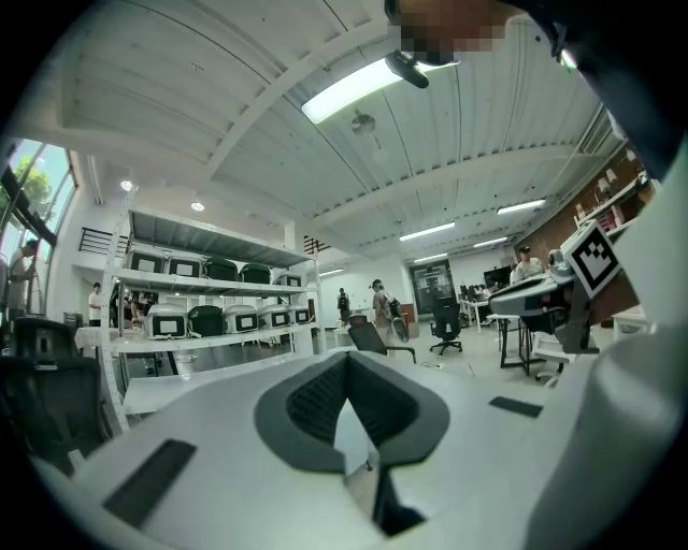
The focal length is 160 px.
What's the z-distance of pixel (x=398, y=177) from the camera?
Relative to the camera, pixel (x=398, y=177) sits at a depth of 2.07 metres.

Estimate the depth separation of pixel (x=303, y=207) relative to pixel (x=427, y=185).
Seen from the camera, pixel (x=303, y=207) lies further off than pixel (x=427, y=185) by about 0.57 metres.

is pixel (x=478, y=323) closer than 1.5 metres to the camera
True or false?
false

